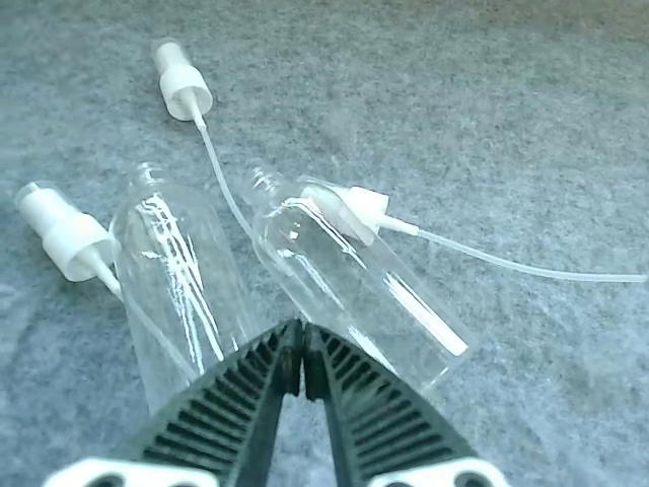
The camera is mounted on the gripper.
lens-to-bottle at x=346, y=279 distance - 19.8 cm
the bottle at x=346, y=279 longest visible dimension - 12.0 cm
